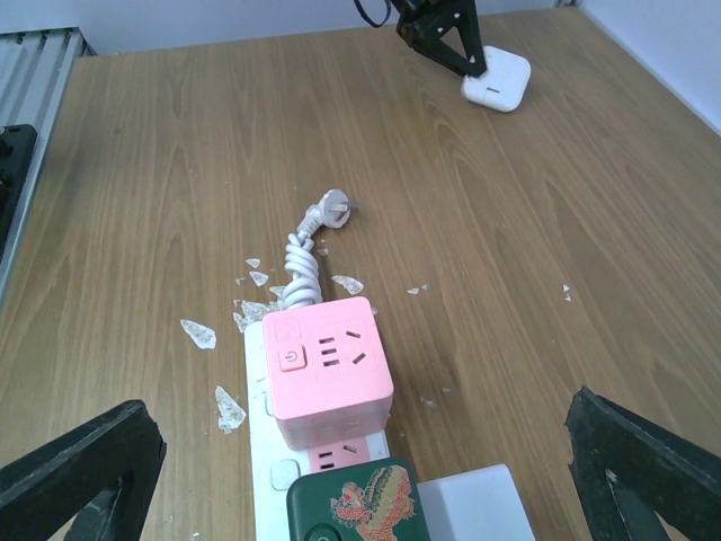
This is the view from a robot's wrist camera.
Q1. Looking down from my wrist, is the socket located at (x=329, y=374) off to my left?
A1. yep

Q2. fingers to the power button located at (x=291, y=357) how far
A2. 12.9 centimetres

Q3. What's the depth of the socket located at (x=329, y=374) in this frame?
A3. 21.6 centimetres

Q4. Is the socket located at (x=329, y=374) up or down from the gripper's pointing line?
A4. down

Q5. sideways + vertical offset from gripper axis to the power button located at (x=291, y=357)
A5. left: 3.6 centimetres and down: 6.3 centimetres

